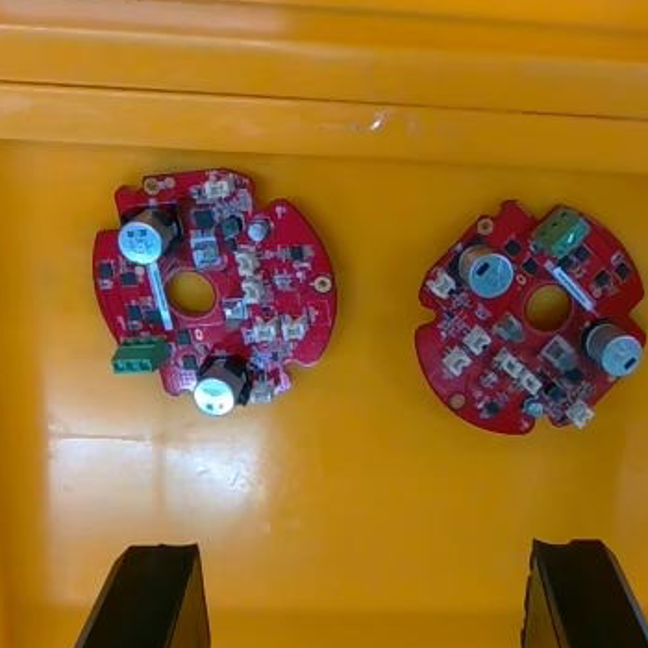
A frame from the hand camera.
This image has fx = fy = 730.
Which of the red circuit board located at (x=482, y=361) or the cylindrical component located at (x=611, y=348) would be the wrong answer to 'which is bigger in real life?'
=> the cylindrical component
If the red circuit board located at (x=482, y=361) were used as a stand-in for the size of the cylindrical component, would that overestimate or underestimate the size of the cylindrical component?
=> overestimate
